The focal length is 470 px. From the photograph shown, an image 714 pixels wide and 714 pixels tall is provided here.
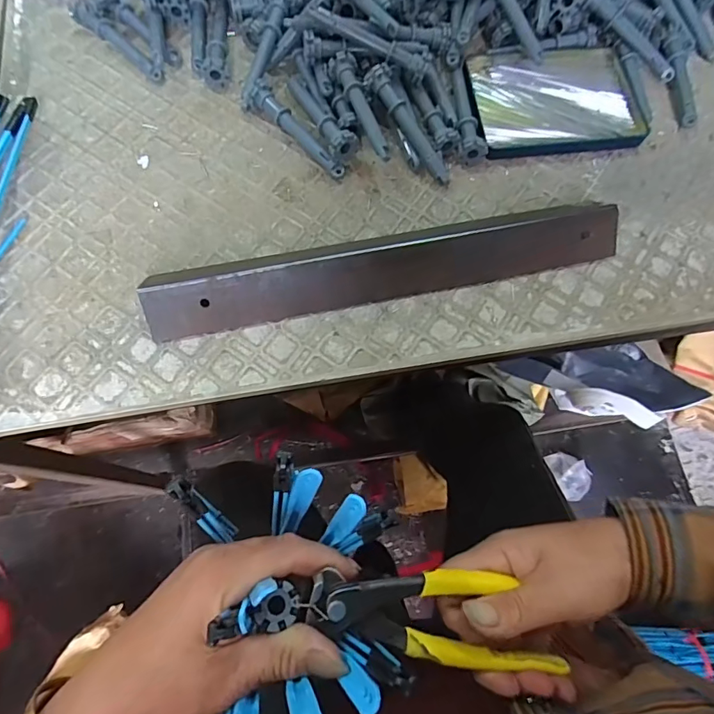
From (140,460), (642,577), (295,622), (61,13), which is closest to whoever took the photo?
(295,622)

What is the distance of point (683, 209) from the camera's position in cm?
34.8

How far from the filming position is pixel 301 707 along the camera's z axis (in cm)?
19.4

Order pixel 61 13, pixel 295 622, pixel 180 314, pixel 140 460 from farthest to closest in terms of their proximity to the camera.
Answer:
pixel 140 460 → pixel 61 13 → pixel 180 314 → pixel 295 622

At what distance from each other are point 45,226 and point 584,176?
392 millimetres

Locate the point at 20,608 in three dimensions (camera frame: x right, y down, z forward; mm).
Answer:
(-652, 486, 910)

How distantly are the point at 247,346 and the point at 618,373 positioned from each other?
879mm

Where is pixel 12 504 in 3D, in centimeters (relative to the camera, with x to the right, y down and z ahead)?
(-62.7, 26.8, 85.5)

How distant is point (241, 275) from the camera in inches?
11.45

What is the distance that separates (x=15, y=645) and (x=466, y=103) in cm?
115.7

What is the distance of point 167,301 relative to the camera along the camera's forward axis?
0.953 feet

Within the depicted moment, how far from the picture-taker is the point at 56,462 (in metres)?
0.585

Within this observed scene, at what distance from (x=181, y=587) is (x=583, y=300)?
11.67 inches

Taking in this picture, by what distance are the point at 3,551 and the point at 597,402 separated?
3.698 ft

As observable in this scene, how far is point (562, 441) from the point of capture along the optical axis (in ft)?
3.484

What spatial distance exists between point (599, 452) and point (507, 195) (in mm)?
909

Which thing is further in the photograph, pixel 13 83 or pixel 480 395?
pixel 480 395

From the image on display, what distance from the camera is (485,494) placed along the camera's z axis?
0.586m

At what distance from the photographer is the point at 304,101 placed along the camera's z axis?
36.4 centimetres

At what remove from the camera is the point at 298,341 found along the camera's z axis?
306 millimetres

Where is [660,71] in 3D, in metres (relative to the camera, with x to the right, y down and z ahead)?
(0.244, -0.229, 0.377)

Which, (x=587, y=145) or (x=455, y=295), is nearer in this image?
(x=455, y=295)

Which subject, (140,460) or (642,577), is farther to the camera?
(140,460)
